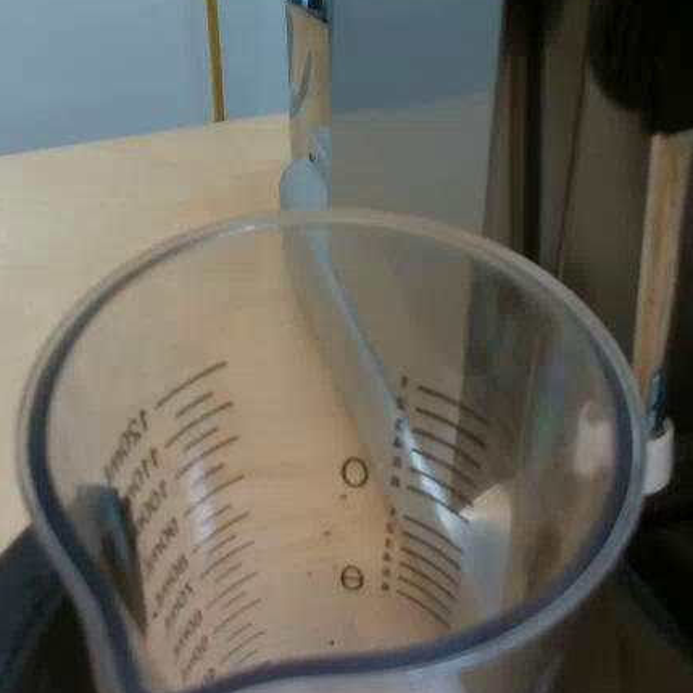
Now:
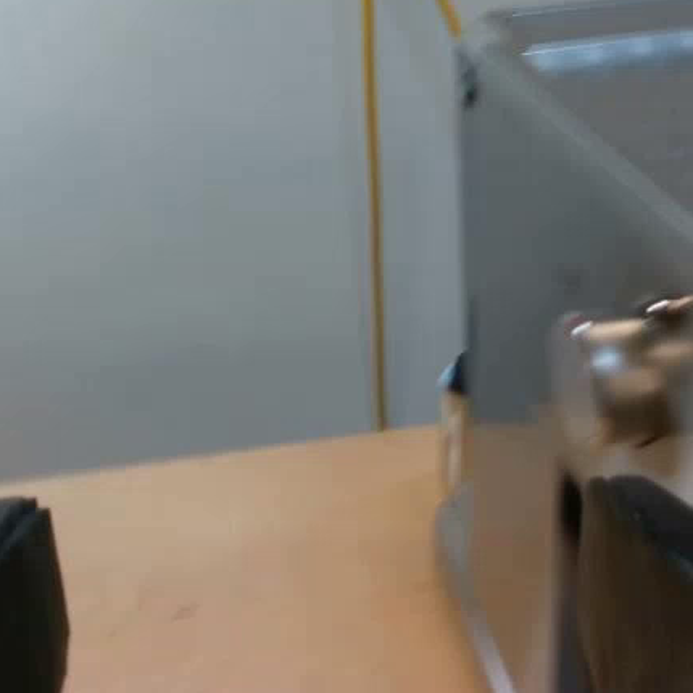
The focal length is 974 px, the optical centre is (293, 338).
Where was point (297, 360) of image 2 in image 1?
[123, 130]
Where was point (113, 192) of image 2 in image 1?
out of view
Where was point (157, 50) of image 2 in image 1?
out of view
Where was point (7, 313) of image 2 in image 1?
out of view
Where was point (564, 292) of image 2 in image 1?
out of view
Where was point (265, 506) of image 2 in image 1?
[48, 214]
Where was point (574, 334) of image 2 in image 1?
out of view
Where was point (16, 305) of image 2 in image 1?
out of view
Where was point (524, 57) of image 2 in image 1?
out of view
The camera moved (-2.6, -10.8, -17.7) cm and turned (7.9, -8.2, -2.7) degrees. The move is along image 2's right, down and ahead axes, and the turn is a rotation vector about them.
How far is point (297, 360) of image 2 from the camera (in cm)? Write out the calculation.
Same point in image 1: (123, 130)
Lens distortion: small
Without the rotation = (123, 130) rotated by (-7.9, 8.2, 2.7) degrees = (273, 265)
Parallax in y = 265 − 360 = -95 px
Pixels from centre = 265 − 338 = -73 px
Depth = (focal length × move down − pixels from centre × move ahead) ÷ parallax = (974 × (-10.8) − (-73) × (-17.7)) ÷ (-95) = (-10519.2 − 1292.1) ÷ (-95) = -11811.3 ÷ (-95) = 124.3 cm
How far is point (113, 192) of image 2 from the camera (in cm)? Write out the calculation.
Same point in image 1: out of view, so can't triangulate
Estimated depth ≈ 110.4 cm
